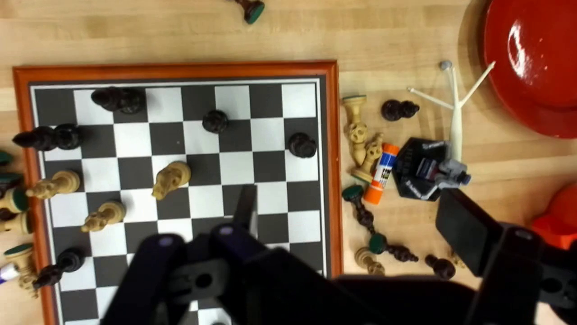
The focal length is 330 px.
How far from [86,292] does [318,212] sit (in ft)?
0.971

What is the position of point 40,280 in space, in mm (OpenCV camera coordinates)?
(-249, 117, 332)

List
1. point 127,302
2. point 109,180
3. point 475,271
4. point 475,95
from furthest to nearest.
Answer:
point 475,95
point 109,180
point 475,271
point 127,302

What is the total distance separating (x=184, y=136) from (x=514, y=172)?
0.451 meters

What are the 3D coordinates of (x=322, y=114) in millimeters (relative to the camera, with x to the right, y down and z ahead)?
(41, -61, 413)

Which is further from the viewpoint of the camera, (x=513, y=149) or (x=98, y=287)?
(x=513, y=149)

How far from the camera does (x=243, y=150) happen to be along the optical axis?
1.314 feet

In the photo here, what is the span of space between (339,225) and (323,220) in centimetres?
2.2

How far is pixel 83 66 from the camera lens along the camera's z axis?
38.4cm

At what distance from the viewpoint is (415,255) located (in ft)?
1.455

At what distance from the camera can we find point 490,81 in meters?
0.440

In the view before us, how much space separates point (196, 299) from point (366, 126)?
1.200 feet

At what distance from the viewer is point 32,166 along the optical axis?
38.2 cm

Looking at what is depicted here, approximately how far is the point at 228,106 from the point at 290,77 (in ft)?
0.278

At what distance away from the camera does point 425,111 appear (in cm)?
44.6

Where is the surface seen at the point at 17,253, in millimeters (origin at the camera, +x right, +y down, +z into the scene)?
(-313, 104, 381)

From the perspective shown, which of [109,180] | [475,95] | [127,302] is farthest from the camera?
[475,95]

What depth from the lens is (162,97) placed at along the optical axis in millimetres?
389

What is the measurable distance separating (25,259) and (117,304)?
0.415 m

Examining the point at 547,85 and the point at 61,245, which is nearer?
the point at 61,245

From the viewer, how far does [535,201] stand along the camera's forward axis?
0.474 m

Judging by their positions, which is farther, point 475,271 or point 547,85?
point 547,85

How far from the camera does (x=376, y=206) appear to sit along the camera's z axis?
0.432 metres
